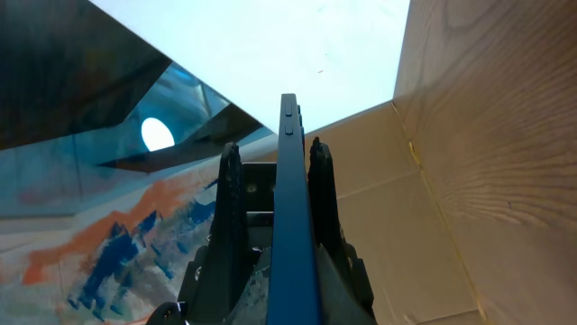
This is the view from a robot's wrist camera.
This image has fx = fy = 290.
### Is it more than 190 centimetres from the camera to the surface at (82,47)? Reply YES or NO.
NO

### Of the surface at (367,221) and the surface at (453,186), which is a longer way from the camera? Answer in a sentence.
In terms of distance to the camera, between the surface at (367,221) and the surface at (453,186) the larger belongs to the surface at (367,221).

### Camera distance of the surface at (30,239)? Answer in a sentence.
From where the picture was taken, the surface at (30,239) is about 112.9 centimetres away.

### For this image, determine the depth of the surface at (446,171). Answer in a sentence.
The surface at (446,171) has a depth from the camera of 60.6 centimetres.

